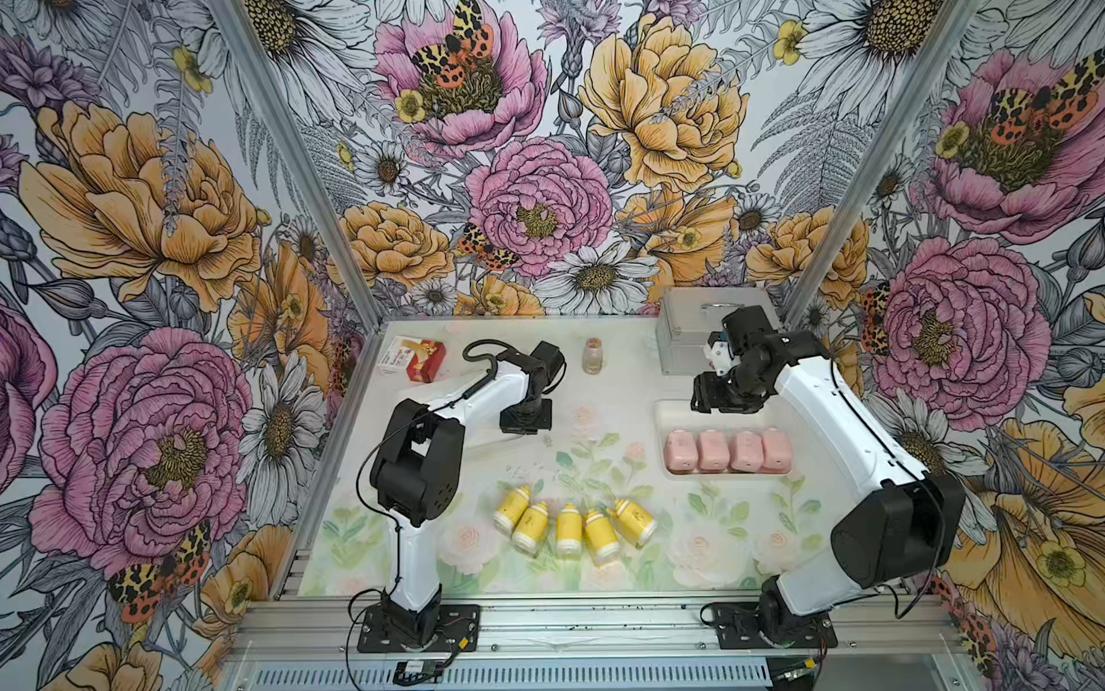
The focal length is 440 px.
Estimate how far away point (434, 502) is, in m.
0.525
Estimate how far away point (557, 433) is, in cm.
100.5
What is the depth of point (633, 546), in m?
0.835
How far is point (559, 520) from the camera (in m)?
0.802
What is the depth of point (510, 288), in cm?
120.0
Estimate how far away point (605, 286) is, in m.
1.193
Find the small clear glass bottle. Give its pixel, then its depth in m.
(593, 349), 1.056 m
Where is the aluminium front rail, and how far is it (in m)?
(302, 628), 0.937 m
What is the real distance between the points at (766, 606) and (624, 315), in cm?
80.5
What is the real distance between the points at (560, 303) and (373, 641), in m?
0.875
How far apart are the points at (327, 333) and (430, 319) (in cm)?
29.0
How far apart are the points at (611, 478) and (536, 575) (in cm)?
24.6
